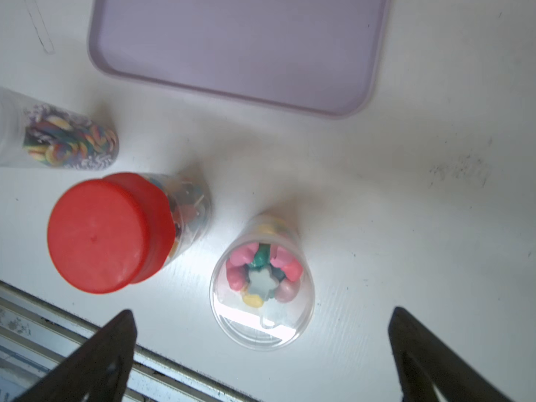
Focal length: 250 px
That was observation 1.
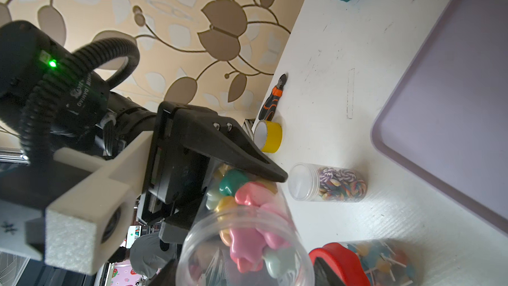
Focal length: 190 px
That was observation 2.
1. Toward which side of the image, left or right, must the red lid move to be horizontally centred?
left
